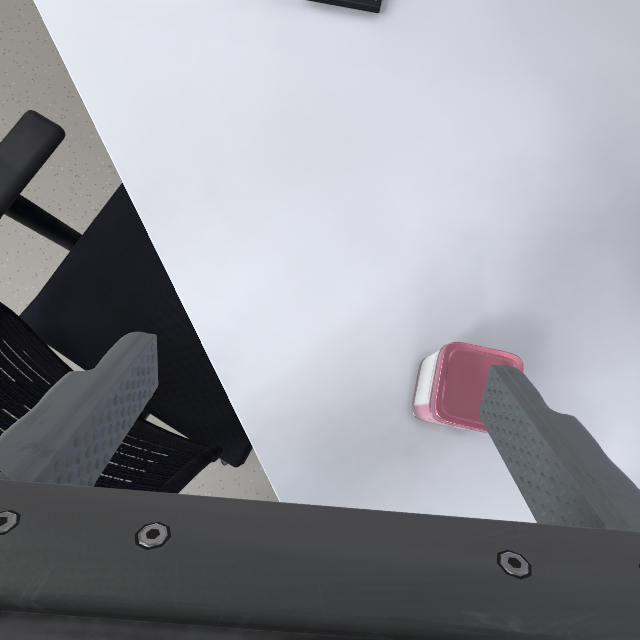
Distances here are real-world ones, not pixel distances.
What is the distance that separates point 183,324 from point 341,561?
816 millimetres

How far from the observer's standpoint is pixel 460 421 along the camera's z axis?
43.3 centimetres

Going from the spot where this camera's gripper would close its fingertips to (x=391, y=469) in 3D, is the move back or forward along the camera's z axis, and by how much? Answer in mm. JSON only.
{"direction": "forward", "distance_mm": 373}

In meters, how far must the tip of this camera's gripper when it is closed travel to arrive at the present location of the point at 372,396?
0.400

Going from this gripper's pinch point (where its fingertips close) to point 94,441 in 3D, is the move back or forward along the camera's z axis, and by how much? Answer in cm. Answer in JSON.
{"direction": "back", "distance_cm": 4.6}

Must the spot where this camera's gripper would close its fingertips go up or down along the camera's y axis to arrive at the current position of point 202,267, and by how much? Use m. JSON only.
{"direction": "up", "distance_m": 0.083}

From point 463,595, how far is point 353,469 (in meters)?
0.493

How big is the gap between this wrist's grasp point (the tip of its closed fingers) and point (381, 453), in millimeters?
405

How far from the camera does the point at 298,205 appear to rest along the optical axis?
23.59 inches

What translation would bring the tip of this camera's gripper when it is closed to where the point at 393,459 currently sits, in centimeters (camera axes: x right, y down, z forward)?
(8.2, 13.8, 37.6)

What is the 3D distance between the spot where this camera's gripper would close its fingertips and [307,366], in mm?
398

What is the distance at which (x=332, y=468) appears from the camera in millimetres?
537

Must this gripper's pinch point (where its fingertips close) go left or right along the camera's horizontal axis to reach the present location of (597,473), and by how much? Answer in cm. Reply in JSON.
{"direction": "right", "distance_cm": 6.2}

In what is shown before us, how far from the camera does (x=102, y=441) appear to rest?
0.398 feet

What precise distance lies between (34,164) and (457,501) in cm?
74.8

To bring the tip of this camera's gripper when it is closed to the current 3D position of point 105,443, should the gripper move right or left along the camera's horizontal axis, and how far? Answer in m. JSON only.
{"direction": "left", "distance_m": 0.056}

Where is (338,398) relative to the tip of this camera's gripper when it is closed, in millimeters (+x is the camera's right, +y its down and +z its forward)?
(21, 72, 389)

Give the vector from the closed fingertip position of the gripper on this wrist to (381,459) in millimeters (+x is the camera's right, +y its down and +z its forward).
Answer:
(68, 138, 376)

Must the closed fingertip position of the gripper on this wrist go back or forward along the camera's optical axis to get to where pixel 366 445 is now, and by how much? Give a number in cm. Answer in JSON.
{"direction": "forward", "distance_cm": 37.9}

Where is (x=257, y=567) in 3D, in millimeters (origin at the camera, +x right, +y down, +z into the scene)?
(-8, 32, 63)
